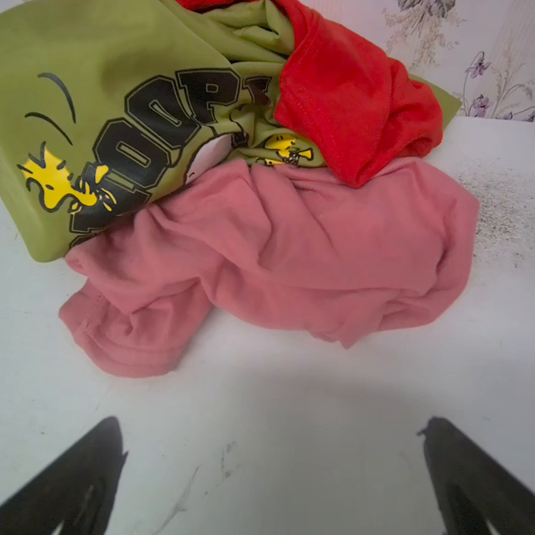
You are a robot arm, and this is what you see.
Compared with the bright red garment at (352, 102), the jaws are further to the left in the image.
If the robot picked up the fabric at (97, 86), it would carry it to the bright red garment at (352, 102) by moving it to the right in the frame.
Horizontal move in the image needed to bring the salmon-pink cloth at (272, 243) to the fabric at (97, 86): left.
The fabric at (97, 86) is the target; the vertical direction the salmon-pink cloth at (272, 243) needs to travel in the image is up.
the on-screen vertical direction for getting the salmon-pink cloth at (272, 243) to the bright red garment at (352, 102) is up
